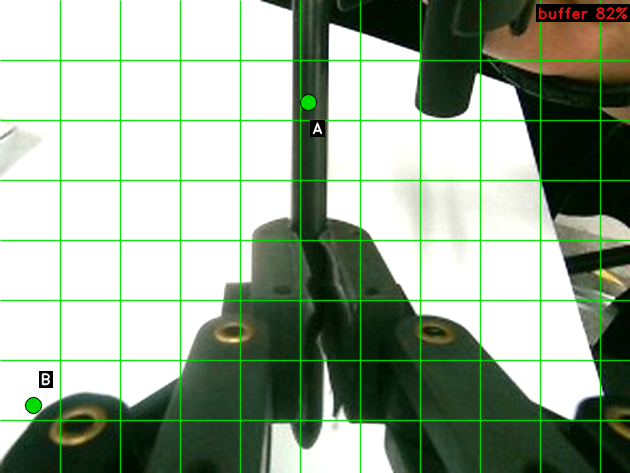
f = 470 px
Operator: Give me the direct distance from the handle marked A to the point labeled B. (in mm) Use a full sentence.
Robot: The point labeled B lies at a distance from the handle marked A of about 127 millimeters.
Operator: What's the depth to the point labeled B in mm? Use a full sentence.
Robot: From the look of it, the point labeled B is 140 millimeters from the camera.
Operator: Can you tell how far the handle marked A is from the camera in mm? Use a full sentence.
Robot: The handle marked A lies at roughly 98 millimeters from the camera.
